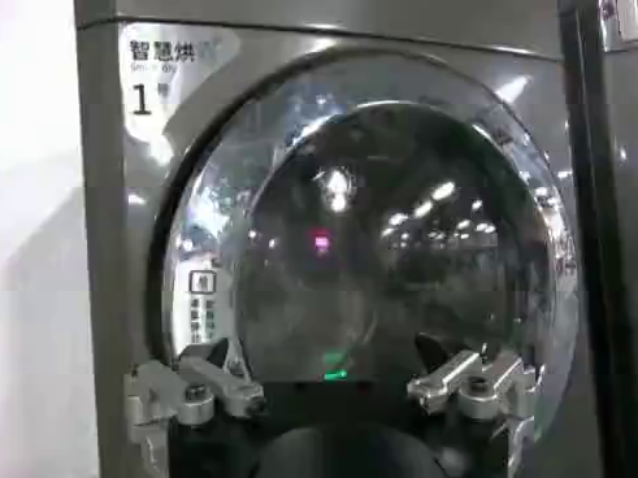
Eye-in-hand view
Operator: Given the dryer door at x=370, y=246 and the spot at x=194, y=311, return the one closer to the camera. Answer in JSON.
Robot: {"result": "spot at x=194, y=311"}
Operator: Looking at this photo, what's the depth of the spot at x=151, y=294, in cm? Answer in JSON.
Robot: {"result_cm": 42.6}
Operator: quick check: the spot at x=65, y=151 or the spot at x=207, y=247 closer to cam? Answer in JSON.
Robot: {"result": "spot at x=207, y=247"}
